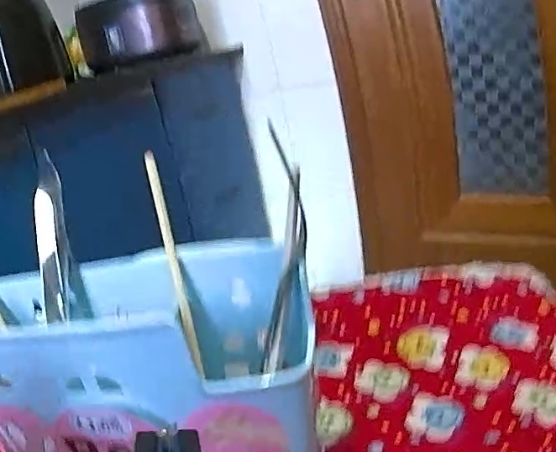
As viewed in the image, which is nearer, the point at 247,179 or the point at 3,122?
the point at 3,122

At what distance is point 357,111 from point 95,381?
1.227 meters

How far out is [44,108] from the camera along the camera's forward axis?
2.669ft

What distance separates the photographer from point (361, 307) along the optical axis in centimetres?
42.0

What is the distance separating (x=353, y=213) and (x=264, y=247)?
1.265 m

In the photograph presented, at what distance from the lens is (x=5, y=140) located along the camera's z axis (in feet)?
2.422

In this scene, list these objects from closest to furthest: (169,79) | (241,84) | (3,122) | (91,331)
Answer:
(91,331) < (3,122) < (169,79) < (241,84)

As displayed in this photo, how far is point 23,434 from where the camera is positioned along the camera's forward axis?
0.750 ft

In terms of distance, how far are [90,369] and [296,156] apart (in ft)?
4.325

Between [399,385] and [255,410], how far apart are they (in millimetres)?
162

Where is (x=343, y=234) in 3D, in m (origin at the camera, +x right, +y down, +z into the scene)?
(0.194, 0.023, 1.532)

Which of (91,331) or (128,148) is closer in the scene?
(91,331)

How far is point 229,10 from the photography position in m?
1.380

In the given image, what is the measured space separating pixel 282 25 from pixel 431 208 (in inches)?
24.58

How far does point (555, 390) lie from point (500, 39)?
1079mm

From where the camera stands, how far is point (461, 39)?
1.172m

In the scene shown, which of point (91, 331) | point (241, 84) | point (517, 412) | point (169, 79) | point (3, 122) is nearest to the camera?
point (91, 331)

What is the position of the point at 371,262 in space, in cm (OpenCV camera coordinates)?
(27.6, 10.0, 149.8)

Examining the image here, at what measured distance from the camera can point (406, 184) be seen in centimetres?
136.3

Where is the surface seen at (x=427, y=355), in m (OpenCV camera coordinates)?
(0.112, 0.089, 0.358)

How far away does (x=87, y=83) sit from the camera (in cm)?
88.6

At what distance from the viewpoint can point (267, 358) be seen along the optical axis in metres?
0.244

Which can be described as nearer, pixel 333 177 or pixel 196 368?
pixel 196 368
